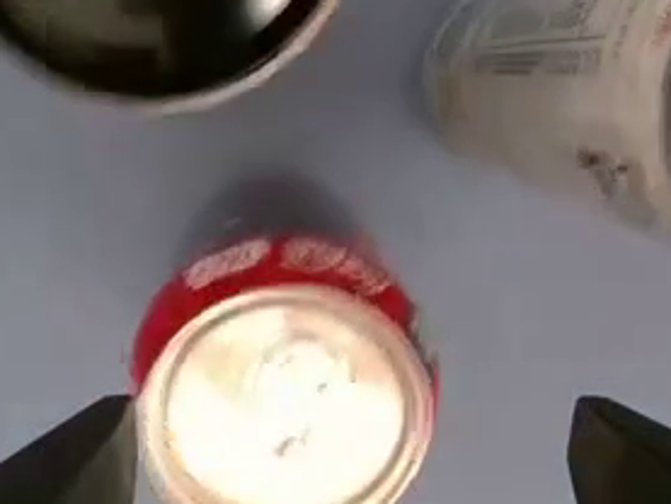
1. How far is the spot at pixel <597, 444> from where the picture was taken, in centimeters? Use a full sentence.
From the lens, the spot at pixel <597, 444> is about 9.7 cm away.
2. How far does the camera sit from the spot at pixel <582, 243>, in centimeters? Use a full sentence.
Looking through the camera, the spot at pixel <582, 243> is about 27.0 cm away.
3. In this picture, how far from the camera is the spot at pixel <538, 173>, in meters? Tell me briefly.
The spot at pixel <538, 173> sits 0.168 m from the camera.
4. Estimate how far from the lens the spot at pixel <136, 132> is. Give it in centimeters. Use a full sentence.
The spot at pixel <136, 132> appears at a camera distance of 24.6 cm.
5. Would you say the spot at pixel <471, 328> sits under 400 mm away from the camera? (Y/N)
Y
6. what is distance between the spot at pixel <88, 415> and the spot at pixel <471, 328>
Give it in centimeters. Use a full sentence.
The Euclidean distance from the spot at pixel <88, 415> to the spot at pixel <471, 328> measures 19.5 cm.
